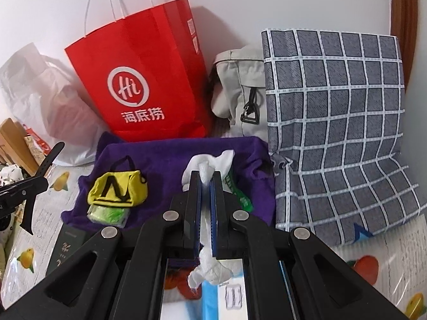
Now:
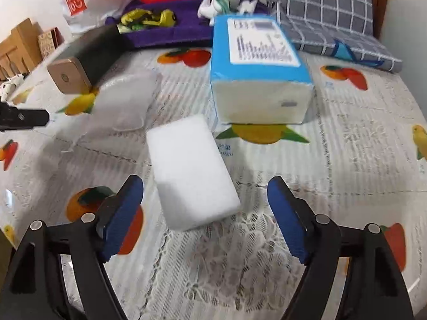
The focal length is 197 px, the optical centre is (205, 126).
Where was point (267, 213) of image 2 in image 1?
out of view
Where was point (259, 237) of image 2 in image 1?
out of view
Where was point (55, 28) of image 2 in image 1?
hidden
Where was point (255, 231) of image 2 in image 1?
out of view
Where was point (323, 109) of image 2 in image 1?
out of view
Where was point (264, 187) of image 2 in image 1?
out of view
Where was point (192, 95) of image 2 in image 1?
out of view
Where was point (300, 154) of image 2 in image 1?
out of view
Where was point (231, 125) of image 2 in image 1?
out of view
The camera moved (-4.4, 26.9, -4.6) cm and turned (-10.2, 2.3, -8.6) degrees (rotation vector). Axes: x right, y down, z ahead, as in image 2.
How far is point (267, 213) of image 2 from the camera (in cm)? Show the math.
Match in image 1: out of view, so can't triangulate
Estimated depth ≈ 13.3 cm
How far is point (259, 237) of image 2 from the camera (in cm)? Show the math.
Match in image 1: out of view, so can't triangulate
Estimated depth ≈ 12.1 cm
